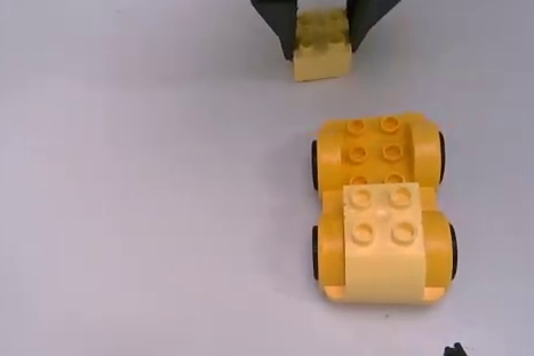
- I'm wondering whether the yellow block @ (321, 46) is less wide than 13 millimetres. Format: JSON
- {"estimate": false}
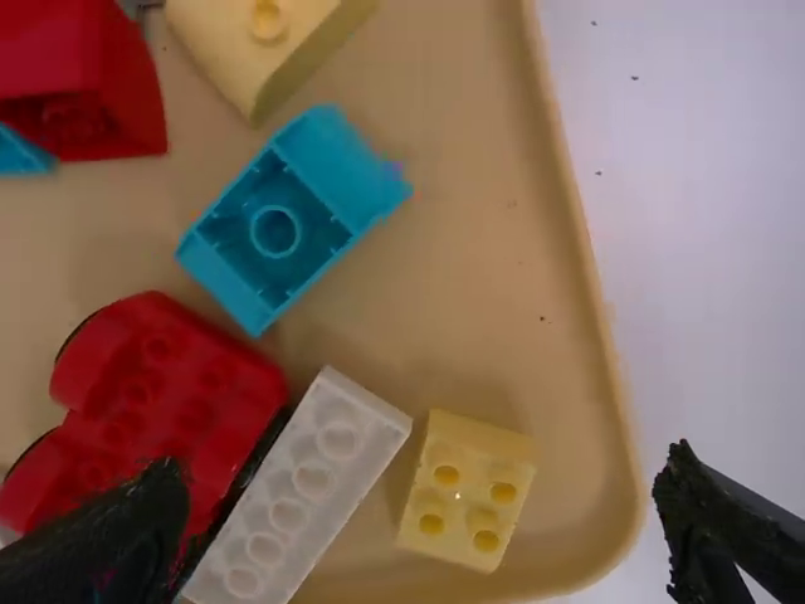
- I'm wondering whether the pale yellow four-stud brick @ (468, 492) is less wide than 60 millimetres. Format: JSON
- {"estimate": true}
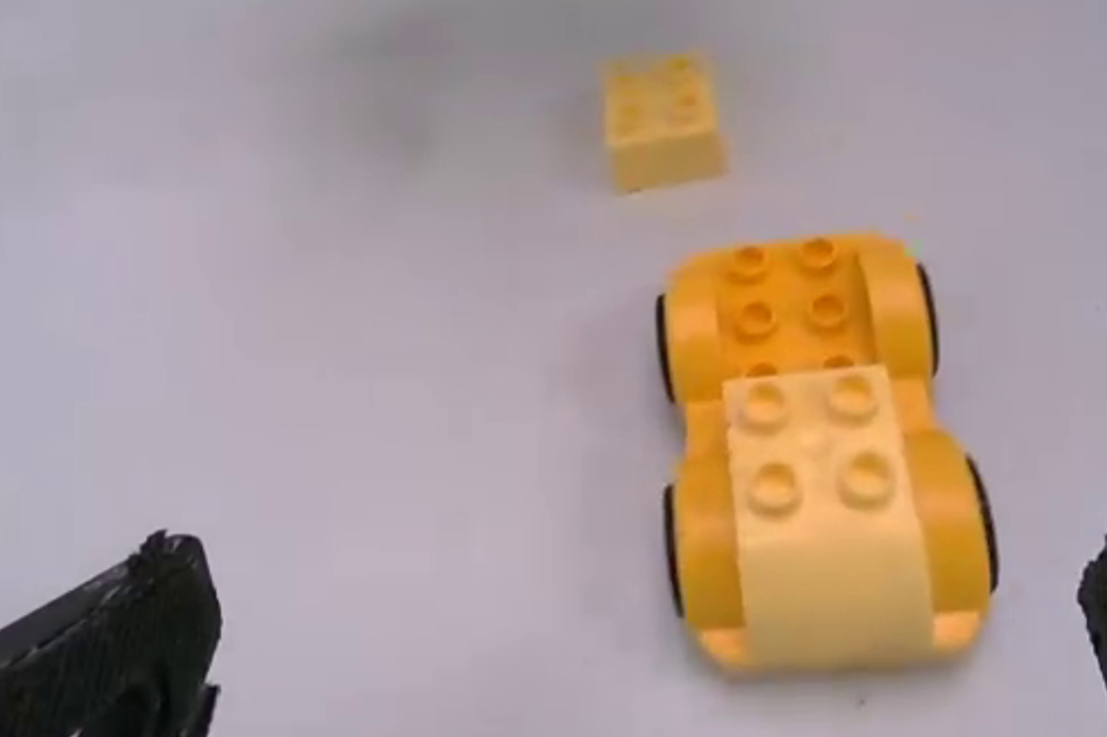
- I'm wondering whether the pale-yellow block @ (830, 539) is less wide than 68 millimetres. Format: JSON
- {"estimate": true}
